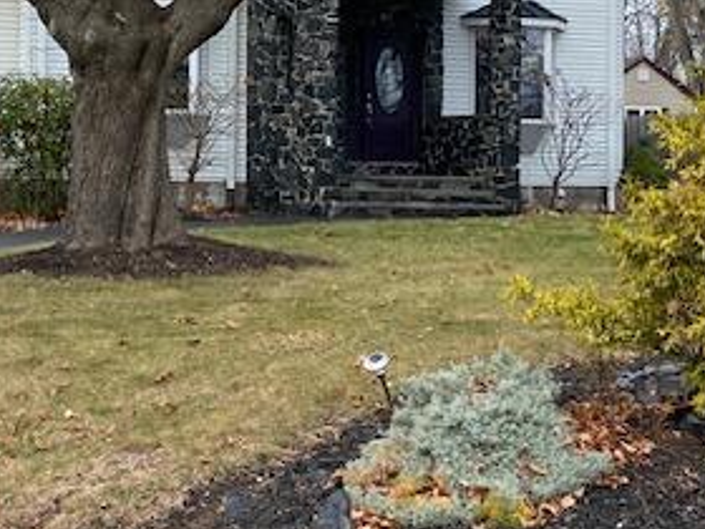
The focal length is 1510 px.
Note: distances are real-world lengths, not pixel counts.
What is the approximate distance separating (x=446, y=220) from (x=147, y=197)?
7240 millimetres

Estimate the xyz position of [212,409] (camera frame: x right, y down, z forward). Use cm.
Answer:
(-68, 71, 739)

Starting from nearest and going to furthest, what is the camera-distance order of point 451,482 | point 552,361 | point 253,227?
point 451,482, point 552,361, point 253,227

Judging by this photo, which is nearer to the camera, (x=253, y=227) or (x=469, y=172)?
(x=253, y=227)

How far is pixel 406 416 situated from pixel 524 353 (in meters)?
2.36

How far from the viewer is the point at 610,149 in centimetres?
2519

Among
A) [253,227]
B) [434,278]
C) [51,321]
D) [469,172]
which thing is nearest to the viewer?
[51,321]

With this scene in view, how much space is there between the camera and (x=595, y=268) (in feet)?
40.7

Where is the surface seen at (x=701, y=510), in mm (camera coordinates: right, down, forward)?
(1239, 872, 5537)

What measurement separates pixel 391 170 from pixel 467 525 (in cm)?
1733

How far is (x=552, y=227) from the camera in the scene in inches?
688

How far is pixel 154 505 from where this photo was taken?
611 cm

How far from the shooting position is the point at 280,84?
21.2 meters

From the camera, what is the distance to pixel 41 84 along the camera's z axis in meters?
20.1

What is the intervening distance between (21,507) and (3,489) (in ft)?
0.88

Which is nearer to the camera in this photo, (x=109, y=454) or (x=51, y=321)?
(x=109, y=454)

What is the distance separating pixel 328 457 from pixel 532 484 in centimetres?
114

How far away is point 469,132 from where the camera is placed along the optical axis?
22.5 meters

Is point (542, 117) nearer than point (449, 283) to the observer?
No

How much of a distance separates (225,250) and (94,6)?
235cm

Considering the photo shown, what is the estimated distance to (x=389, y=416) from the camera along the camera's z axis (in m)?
7.07

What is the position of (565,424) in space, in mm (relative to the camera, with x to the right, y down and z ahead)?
(845, 636, 6147)

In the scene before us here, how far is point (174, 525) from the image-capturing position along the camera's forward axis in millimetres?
5873
